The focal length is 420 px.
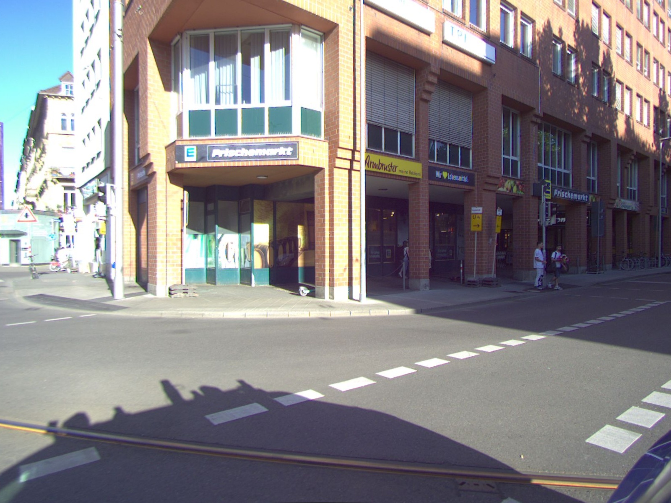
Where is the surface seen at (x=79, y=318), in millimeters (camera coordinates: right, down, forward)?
(-5665, 1431, 9054)

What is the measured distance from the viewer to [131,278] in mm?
15974

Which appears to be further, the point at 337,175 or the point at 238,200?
the point at 238,200

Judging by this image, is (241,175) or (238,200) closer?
(241,175)

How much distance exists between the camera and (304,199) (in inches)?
630

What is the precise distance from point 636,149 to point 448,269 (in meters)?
16.1

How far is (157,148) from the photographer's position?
12.2 m

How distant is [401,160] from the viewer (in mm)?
13601

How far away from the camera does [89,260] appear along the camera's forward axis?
73.8ft

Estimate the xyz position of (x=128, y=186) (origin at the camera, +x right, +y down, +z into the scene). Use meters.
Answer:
(-8.05, -2.43, 15.96)

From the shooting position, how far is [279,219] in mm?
15363

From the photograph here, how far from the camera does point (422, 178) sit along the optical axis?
568 inches

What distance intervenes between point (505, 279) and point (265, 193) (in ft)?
36.4

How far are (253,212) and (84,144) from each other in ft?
40.2

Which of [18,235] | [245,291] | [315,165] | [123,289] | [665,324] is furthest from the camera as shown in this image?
[18,235]

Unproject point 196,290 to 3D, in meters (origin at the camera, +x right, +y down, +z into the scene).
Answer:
(-4.45, 1.21, 13.25)

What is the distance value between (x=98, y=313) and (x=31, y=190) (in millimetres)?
57739

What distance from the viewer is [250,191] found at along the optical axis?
47.4ft

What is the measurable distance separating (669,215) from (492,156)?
27.9 metres

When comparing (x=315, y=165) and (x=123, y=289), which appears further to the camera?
(x=123, y=289)

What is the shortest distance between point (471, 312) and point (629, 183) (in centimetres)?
2407

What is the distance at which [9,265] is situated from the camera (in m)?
33.5

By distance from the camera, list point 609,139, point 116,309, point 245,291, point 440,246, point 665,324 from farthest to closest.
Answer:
point 609,139 → point 440,246 → point 245,291 → point 116,309 → point 665,324
